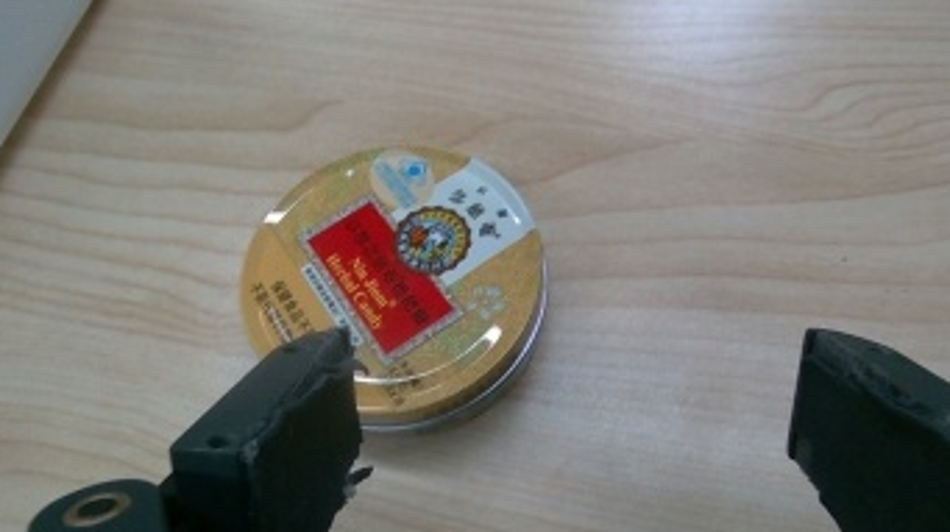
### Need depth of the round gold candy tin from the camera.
approximately 5 inches

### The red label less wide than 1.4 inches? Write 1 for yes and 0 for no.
1

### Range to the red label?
approximately 5 inches

